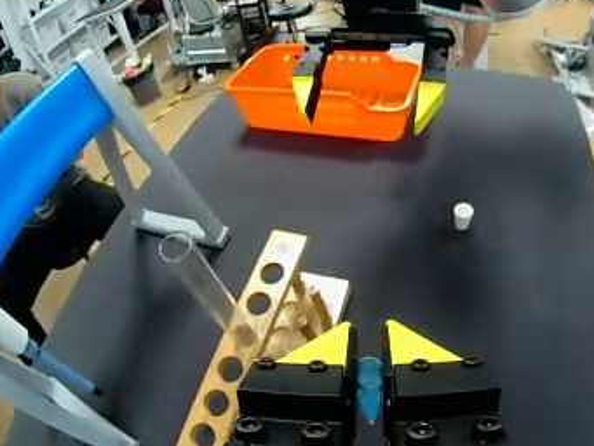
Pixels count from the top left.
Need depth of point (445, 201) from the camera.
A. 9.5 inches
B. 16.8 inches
B. 16.8 inches
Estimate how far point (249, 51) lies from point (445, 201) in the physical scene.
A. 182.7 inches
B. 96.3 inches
B. 96.3 inches
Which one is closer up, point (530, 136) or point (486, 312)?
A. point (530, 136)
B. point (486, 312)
B. point (486, 312)
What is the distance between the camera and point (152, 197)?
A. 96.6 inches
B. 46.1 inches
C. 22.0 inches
C. 22.0 inches
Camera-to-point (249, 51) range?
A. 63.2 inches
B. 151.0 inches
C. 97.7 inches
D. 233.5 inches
C. 97.7 inches
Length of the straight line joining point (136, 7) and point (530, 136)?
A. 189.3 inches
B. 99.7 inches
A. 189.3 inches
